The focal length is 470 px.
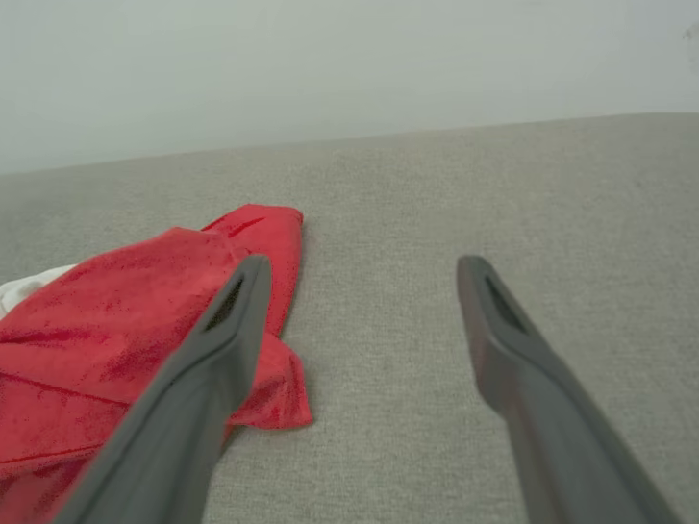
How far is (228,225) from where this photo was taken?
13.62 inches

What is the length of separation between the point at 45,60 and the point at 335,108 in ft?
1.345

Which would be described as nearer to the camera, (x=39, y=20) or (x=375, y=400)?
(x=375, y=400)

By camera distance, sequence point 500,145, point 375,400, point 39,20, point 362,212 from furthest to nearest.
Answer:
1. point 39,20
2. point 500,145
3. point 362,212
4. point 375,400

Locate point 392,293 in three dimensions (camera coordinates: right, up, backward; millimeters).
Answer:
(27, -19, -298)

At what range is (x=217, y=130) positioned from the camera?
68.9 cm

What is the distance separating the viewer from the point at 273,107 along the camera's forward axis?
65.7 cm

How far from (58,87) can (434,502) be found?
0.737 m

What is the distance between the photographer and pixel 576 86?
60.2 cm

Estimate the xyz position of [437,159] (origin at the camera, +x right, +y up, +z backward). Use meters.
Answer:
(0.080, 0.094, -0.420)

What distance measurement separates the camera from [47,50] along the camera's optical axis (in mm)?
629

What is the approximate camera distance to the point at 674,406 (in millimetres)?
225

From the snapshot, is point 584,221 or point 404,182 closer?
point 584,221

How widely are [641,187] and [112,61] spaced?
0.656 m

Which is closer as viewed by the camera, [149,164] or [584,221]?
[584,221]

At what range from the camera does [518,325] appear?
0.087 m

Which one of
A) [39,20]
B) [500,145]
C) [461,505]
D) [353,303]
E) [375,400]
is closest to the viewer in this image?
[461,505]

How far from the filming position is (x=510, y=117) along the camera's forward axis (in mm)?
638

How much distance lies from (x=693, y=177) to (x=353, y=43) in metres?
0.415

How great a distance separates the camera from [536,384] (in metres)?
0.076

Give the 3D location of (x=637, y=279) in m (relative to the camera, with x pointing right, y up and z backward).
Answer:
(0.176, -0.010, -0.282)

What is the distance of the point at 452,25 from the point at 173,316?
513mm

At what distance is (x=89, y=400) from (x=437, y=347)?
0.173 m
